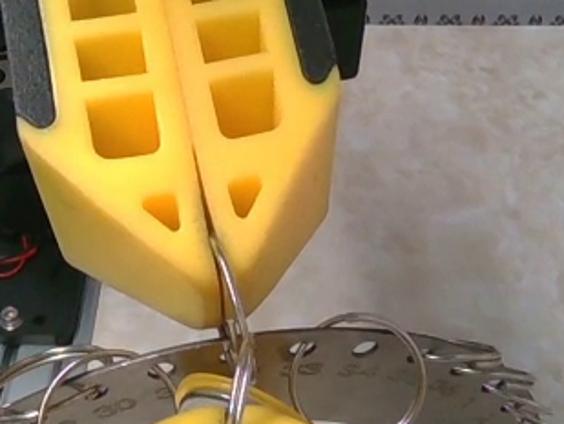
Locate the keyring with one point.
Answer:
(464, 368)

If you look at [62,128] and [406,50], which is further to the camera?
[406,50]

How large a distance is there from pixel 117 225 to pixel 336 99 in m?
0.039

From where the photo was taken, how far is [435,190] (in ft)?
1.680

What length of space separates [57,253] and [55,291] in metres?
0.028

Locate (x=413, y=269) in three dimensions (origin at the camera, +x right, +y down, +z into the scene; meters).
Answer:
(0.082, 0.035, 0.460)

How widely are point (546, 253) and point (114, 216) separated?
0.422 m

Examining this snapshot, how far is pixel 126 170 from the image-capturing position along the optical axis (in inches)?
4.08

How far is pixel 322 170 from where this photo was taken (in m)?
0.116

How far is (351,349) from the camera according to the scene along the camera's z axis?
12.7cm

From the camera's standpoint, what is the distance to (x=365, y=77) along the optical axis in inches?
23.79

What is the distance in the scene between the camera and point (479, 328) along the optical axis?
0.431m

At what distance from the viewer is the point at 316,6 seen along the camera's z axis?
116 mm

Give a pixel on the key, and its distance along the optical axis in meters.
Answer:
[150, 399], 0.124 meters

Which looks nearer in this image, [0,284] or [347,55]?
[347,55]

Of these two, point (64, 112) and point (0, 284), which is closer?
point (64, 112)

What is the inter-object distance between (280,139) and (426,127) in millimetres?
471

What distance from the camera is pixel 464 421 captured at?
13.8 cm

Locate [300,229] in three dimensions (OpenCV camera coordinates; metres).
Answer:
(0.003, 0.003, 0.115)
